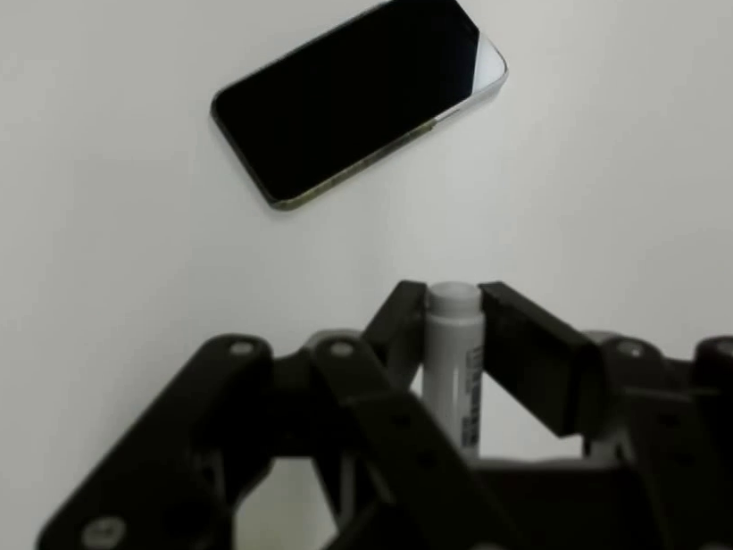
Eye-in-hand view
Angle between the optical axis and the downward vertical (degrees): 14
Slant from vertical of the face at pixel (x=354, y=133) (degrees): 90
